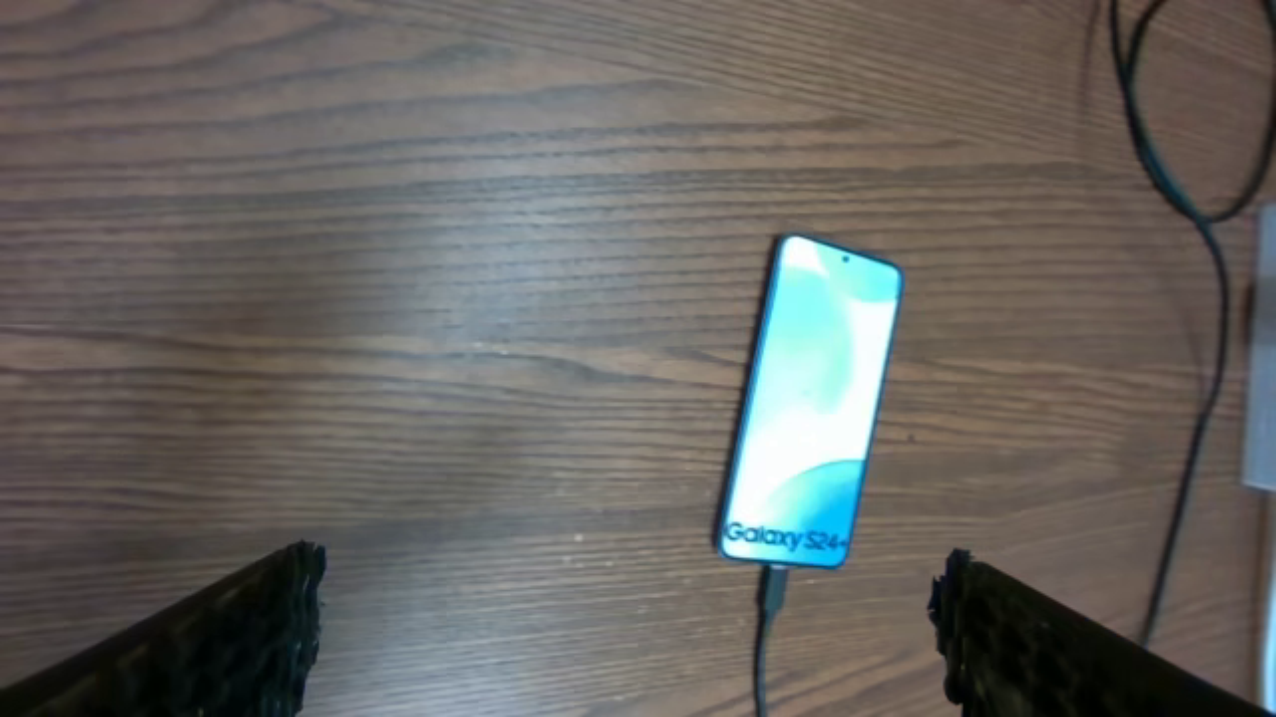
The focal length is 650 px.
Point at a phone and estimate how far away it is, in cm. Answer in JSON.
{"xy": [834, 291], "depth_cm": 31.4}
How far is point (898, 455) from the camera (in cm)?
34.7
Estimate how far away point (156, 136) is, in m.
0.219
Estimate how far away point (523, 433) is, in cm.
27.2
